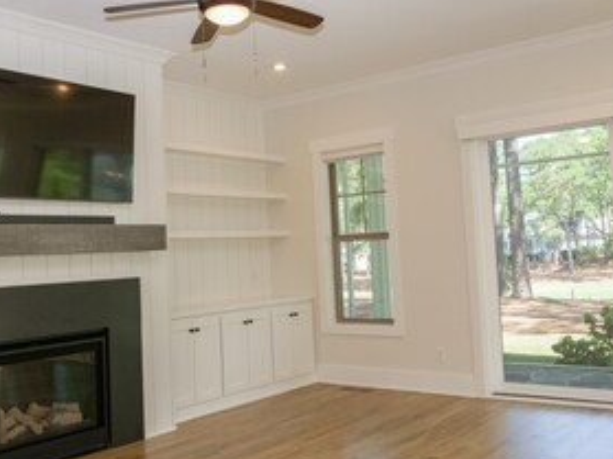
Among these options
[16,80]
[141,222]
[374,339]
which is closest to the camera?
[16,80]

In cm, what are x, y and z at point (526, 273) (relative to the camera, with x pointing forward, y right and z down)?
(577, 185, 37)

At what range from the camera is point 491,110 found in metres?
5.71

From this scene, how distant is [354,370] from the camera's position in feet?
21.2

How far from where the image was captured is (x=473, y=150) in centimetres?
587

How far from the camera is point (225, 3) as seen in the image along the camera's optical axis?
10.3ft

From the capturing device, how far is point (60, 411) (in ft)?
14.6

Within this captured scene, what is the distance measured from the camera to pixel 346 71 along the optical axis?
610cm

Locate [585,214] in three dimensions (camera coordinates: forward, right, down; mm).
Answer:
(5462, 2220, -121)

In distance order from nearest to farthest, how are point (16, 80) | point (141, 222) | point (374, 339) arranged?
point (16, 80) < point (141, 222) < point (374, 339)

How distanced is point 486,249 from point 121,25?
11.2 feet

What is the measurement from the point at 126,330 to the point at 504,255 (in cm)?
320

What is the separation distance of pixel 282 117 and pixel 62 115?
2972 mm

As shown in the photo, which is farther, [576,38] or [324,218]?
[324,218]

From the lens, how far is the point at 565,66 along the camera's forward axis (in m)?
5.37

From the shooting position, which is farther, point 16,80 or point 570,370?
point 570,370

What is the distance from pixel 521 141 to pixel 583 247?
3.32ft

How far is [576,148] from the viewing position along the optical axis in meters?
5.48

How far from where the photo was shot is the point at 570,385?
18.2 ft

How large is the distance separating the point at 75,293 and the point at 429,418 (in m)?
2.72

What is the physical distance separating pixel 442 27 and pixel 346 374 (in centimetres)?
331

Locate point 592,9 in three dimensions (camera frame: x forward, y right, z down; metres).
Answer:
(4.80, 1.99, -1.53)

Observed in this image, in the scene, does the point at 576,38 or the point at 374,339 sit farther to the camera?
the point at 374,339
